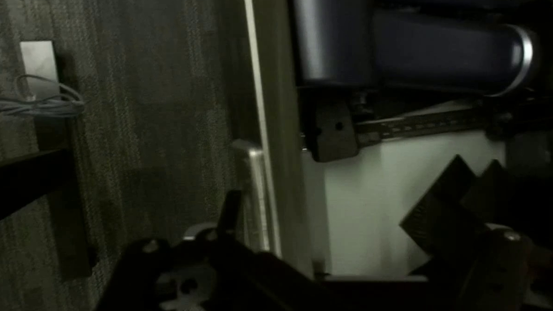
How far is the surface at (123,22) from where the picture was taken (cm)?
91.6 centimetres.
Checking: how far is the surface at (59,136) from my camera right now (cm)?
Roughly 86.8 centimetres.
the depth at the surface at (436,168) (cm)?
Roughly 26.1 centimetres from the viewpoint.
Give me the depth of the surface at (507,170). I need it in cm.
Close to 26.0 centimetres.
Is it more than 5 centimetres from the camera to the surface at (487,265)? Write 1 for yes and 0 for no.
1
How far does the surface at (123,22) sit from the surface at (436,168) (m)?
~0.924 metres
